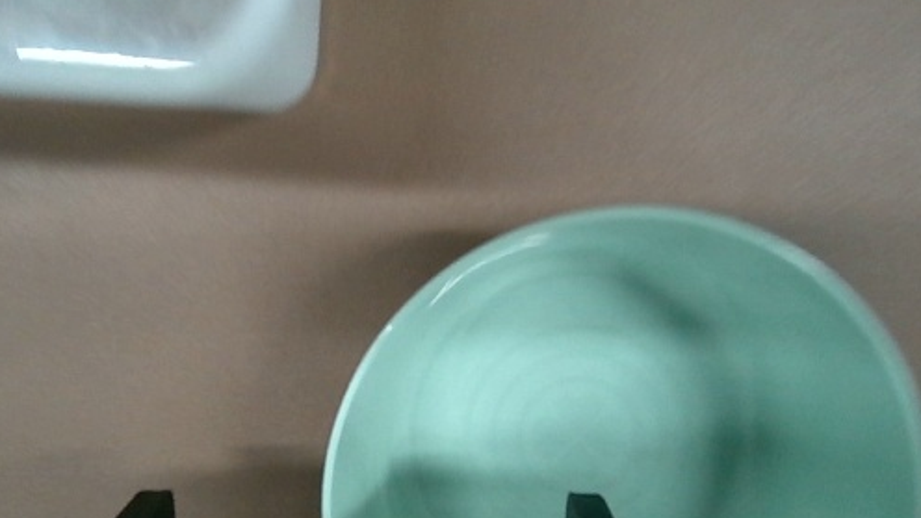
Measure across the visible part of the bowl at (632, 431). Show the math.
True size ≈ 12.5 cm
Edges: (322, 501), (917, 393)
Size in the image = √((917 − 322)² + (501 − 393)²) = 605 px
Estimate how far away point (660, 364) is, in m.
0.186
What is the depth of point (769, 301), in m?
0.162
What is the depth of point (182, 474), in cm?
18.6
